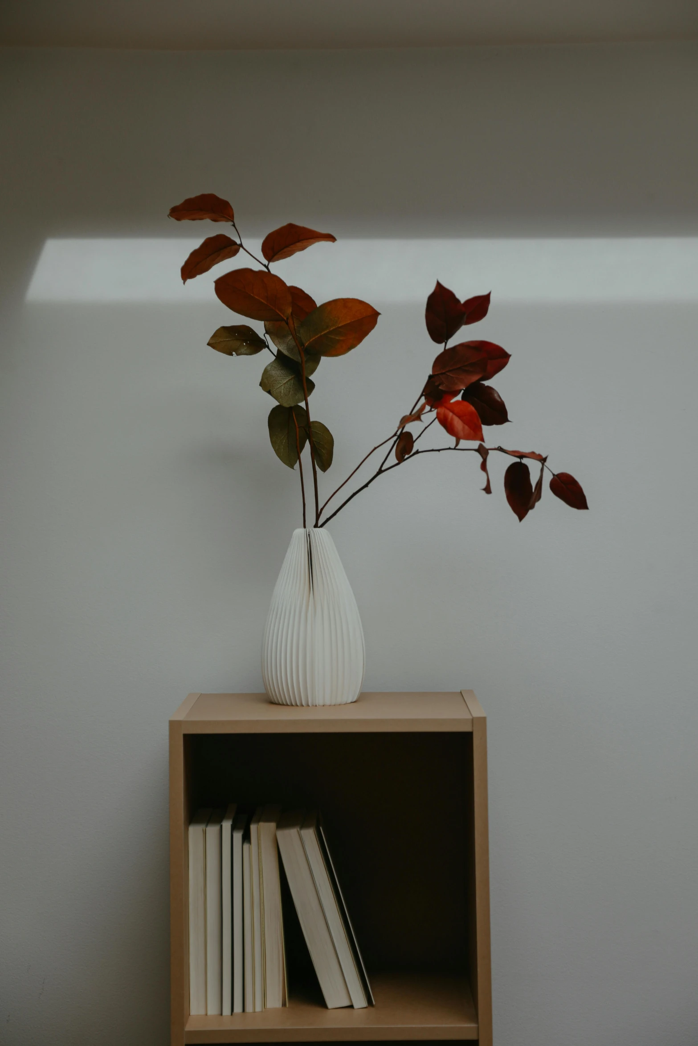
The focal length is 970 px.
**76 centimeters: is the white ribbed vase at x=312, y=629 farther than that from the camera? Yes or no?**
yes

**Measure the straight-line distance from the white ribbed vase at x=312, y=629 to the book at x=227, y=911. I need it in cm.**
28.6

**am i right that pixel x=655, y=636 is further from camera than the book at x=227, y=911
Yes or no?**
yes

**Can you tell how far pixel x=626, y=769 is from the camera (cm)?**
113.4

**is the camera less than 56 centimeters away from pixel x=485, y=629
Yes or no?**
no

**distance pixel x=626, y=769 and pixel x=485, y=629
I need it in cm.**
23.0

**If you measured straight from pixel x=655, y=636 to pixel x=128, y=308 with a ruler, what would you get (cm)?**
74.7

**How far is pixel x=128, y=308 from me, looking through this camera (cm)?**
117.9

